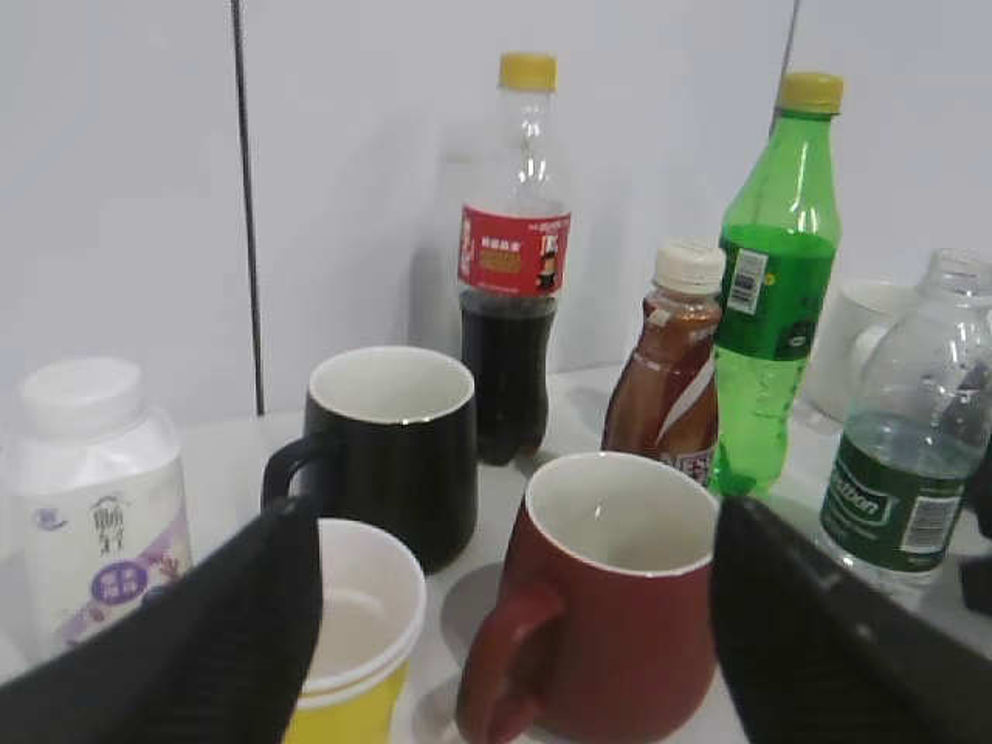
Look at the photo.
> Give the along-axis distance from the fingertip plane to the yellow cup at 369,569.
11.9 centimeters from the fingertips.
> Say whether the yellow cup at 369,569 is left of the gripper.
Yep.
